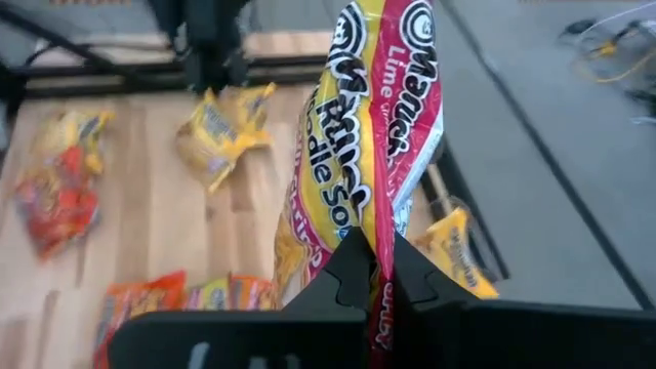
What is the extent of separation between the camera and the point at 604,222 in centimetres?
163.1

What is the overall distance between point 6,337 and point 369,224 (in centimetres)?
58.8

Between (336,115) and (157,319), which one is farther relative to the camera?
(336,115)

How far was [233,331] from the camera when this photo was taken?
1.36 inches

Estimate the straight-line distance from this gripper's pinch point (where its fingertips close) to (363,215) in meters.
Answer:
0.020

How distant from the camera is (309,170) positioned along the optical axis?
4.59 inches

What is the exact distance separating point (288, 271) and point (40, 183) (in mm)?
554

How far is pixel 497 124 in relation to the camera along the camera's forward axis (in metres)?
1.863

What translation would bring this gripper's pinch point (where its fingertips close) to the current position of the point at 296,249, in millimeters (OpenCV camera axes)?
(-24, 6, 17)

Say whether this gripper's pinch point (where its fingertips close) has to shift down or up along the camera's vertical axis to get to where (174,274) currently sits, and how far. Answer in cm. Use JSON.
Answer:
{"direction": "down", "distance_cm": 10.3}

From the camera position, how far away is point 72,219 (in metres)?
0.482

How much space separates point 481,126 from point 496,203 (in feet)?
1.571

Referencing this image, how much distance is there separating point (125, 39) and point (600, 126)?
7.898ft

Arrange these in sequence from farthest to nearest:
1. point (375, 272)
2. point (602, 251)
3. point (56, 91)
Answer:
1. point (602, 251)
2. point (56, 91)
3. point (375, 272)

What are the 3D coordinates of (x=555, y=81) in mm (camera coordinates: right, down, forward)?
(1440, -679, 2114)

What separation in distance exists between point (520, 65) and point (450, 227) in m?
2.128

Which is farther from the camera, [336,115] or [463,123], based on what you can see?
[463,123]

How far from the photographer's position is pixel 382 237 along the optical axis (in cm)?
8.7

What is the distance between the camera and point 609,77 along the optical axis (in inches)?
86.02

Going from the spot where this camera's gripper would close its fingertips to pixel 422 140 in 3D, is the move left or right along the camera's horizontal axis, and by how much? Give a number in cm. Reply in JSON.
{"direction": "right", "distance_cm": 2.1}

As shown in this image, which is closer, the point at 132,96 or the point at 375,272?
the point at 375,272

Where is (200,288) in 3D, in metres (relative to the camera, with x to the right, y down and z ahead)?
(-0.183, 0.142, 0.457)

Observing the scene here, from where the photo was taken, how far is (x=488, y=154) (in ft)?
5.746

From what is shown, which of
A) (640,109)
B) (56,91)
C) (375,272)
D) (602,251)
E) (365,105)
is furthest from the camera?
(640,109)

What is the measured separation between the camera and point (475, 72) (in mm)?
2051

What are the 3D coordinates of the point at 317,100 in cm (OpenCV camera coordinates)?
(-0.5, -3.1, 12.0)

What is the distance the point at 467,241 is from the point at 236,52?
564 millimetres
